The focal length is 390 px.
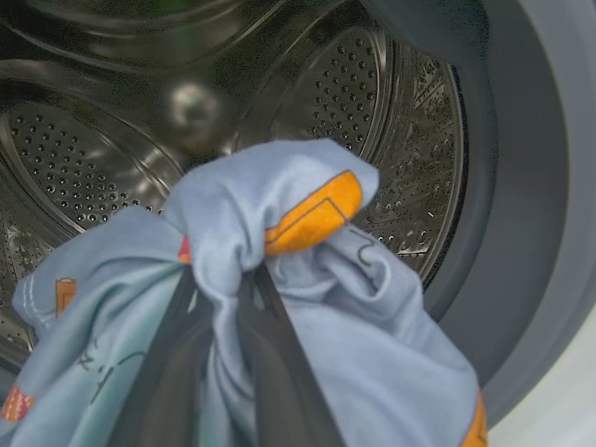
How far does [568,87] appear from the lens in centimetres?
11.4

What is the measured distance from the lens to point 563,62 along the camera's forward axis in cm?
11.0

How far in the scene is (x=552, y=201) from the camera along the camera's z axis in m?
0.144

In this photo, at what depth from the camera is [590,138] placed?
121mm

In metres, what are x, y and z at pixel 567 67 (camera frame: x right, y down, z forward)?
(0.073, -0.042, 0.111)

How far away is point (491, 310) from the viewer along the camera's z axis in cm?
18.8

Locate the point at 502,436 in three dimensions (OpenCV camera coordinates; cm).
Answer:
(9.5, 10.1, 20.2)

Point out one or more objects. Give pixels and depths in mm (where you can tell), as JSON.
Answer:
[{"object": "steel drum", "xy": [88, 155]}, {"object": "blue bear-print clothes", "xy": [283, 232]}, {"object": "grey rubber gasket", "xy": [518, 194], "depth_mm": 157}]

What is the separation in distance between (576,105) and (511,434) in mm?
159

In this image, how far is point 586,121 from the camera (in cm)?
11.8

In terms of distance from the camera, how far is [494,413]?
19.3 centimetres

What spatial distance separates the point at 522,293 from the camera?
0.172 metres
